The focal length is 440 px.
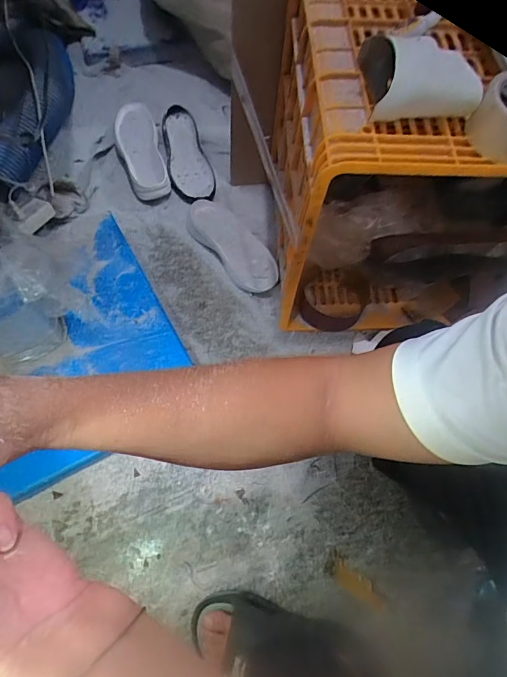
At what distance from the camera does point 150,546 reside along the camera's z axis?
0.768 metres

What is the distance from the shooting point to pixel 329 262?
0.864 metres

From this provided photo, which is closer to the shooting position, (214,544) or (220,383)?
(220,383)

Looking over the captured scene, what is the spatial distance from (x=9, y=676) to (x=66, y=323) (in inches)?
30.25

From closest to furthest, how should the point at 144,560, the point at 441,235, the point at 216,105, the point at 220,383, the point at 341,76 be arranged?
1. the point at 220,383
2. the point at 341,76
3. the point at 144,560
4. the point at 441,235
5. the point at 216,105

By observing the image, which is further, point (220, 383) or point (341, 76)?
point (341, 76)

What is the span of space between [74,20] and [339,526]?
1431 millimetres

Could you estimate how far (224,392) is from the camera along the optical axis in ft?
1.095

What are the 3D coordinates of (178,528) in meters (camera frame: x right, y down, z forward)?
(-0.134, 0.340, 0.783)

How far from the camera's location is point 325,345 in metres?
0.931

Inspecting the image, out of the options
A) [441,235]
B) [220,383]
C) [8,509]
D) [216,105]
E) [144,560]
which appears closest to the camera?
[8,509]

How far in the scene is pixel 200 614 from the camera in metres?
0.705

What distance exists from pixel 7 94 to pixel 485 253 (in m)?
1.324

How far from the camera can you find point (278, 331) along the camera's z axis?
95.0 cm

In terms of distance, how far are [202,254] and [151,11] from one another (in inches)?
26.30

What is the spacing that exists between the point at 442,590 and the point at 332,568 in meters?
0.187

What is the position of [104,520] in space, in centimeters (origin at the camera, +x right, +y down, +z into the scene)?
(-26.3, 32.1, 77.2)

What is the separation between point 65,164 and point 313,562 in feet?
3.491

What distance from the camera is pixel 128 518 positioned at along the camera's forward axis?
0.778 meters

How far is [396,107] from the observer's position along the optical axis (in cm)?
51.2

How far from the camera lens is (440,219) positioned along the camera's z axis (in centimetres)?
96.7

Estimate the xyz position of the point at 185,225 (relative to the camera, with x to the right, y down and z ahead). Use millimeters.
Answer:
(-159, -266, 1027)

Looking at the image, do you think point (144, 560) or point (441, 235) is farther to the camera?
point (441, 235)
